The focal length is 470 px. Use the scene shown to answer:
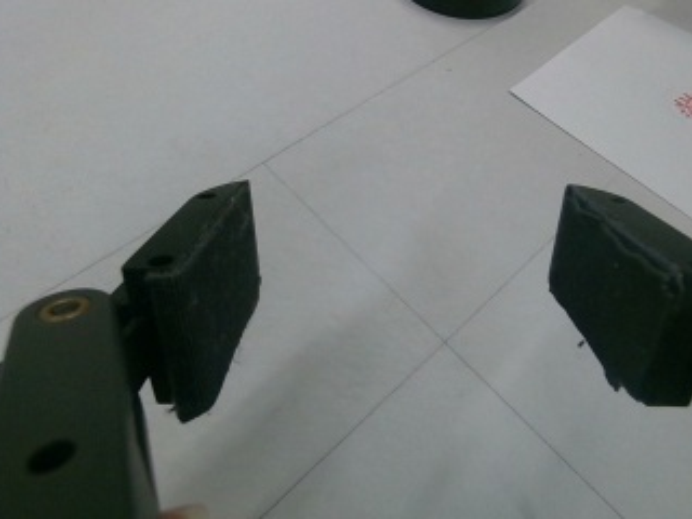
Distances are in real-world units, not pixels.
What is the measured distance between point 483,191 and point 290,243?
0.07m

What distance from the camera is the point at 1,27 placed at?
206 millimetres

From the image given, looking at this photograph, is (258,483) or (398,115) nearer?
(258,483)

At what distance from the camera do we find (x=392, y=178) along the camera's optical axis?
17.3 centimetres

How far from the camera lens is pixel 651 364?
0.07 meters

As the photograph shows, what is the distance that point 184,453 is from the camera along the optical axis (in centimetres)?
12.5

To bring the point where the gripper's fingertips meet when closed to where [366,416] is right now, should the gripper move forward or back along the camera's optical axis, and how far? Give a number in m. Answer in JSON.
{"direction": "forward", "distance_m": 0.024}

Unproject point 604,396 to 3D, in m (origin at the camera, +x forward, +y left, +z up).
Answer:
(0.135, -0.077, -0.041)

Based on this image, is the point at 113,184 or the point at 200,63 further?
the point at 200,63

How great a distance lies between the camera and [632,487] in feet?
0.40

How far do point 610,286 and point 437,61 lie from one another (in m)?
0.15

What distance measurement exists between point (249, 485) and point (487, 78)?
0.595ft

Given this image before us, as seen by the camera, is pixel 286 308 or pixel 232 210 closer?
pixel 232 210

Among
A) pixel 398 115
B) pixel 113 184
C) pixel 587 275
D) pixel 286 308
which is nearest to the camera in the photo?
pixel 587 275

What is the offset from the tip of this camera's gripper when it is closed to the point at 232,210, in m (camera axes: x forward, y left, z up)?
(-0.008, 0.035, 0.006)

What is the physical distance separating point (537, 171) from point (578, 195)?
3.45 inches

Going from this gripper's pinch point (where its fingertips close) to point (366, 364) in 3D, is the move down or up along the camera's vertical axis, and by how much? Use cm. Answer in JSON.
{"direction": "down", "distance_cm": 3.5}

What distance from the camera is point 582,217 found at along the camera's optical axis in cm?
9.3

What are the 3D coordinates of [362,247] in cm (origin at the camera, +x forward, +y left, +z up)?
(15.8, -0.6, 0.4)

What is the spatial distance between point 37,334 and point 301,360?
77mm

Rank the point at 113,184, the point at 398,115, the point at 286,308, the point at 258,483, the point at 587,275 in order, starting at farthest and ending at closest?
the point at 398,115, the point at 113,184, the point at 286,308, the point at 258,483, the point at 587,275

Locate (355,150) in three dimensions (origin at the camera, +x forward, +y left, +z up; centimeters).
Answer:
(17.9, -0.4, 4.2)

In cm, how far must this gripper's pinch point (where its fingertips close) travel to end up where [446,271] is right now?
5.3

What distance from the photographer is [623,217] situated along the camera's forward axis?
0.283 ft

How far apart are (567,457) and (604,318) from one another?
0.197ft

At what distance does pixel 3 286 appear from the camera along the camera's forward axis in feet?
0.48

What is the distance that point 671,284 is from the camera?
2.75 inches
